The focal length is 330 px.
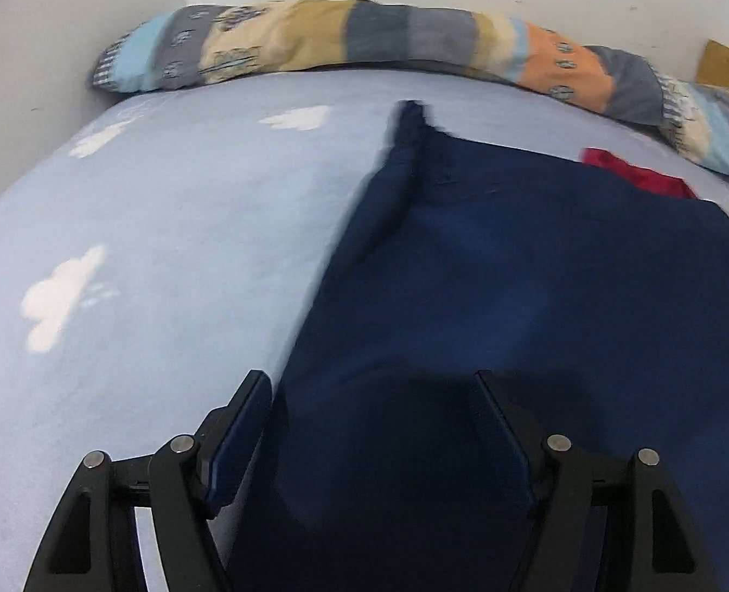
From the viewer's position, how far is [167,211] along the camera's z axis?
226 millimetres

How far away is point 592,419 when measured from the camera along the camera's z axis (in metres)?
0.112

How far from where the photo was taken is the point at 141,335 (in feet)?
0.509

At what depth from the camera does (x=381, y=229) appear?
0.560ft

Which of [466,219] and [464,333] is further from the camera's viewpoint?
[466,219]

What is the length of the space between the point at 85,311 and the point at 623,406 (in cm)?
31.2

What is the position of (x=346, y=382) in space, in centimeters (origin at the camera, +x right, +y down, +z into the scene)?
(-0.7, 3.4, 12.6)

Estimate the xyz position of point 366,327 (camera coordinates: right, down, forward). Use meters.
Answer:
(0.001, 0.014, 0.142)

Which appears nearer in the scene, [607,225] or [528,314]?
[528,314]

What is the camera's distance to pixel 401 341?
0.449ft

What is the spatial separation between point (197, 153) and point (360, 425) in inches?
12.27

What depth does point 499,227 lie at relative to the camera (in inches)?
6.83

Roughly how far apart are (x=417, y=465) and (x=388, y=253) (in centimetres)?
10.1

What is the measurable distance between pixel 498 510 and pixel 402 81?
542 mm

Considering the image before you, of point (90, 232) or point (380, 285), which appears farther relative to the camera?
point (90, 232)

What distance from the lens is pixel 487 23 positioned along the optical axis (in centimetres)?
40.6

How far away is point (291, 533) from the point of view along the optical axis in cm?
9.2

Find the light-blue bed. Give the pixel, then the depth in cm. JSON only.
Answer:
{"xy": [157, 229], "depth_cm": 21.3}
